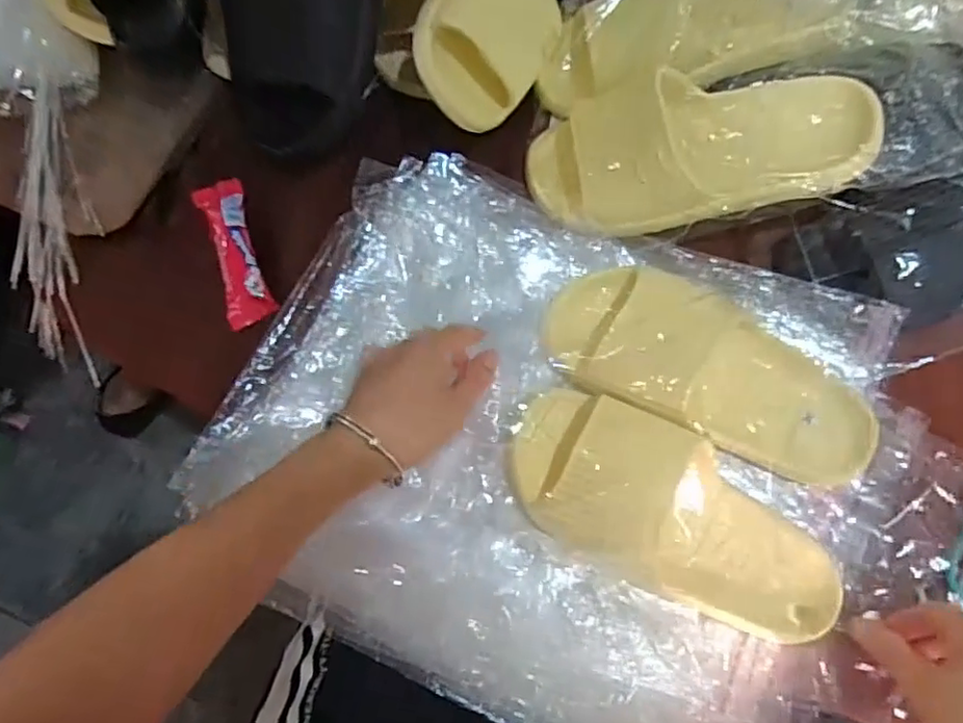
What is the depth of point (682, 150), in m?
0.451
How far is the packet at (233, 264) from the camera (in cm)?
50.9
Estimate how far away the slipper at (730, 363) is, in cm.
46.1
